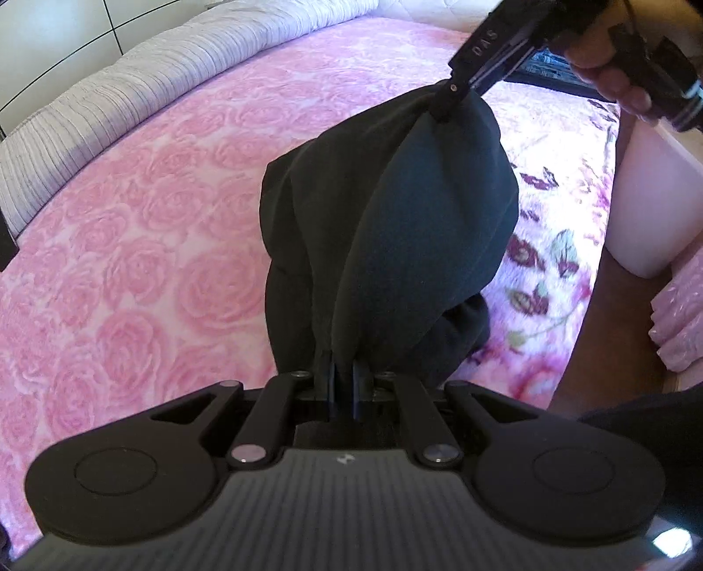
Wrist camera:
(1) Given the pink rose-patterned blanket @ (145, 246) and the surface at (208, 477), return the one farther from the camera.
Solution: the pink rose-patterned blanket @ (145, 246)
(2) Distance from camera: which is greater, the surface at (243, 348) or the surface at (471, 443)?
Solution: the surface at (243, 348)
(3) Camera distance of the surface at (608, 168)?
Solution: around 37.9 cm
